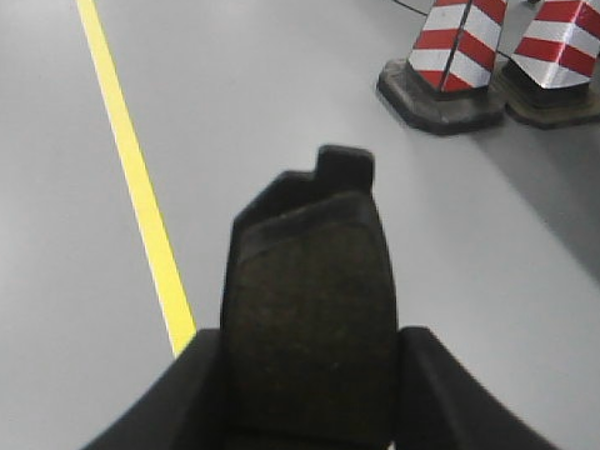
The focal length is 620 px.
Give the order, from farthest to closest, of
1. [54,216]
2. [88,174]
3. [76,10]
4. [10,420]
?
1. [76,10]
2. [88,174]
3. [54,216]
4. [10,420]

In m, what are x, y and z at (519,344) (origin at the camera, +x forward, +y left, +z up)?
(1.389, -0.494, -0.269)

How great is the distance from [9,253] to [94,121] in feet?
1.676

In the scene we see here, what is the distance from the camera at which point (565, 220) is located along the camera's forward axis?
67.73 inches

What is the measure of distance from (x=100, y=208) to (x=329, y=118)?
76.5 centimetres

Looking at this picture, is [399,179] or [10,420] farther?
[399,179]

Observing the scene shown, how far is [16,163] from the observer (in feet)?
5.203

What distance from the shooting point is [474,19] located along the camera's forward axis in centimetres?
179.3

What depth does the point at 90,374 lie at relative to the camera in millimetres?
1190

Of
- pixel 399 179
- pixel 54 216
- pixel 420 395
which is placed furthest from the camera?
pixel 399 179

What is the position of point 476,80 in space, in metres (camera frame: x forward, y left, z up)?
(1.944, -0.561, 0.459)

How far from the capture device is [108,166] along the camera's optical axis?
1.617 m

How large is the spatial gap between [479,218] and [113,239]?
0.955m

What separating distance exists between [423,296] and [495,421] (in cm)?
138.6

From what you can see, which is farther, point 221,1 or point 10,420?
point 221,1

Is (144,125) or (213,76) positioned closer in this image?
(144,125)

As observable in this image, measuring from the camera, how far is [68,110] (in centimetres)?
176.7

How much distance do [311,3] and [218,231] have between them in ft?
4.434

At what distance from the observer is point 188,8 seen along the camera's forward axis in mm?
2305

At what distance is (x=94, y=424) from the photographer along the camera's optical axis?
111.9 cm

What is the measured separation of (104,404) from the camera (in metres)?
1.151

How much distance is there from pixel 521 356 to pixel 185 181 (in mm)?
923

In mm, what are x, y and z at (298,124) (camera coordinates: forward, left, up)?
(1871, 6, 307)
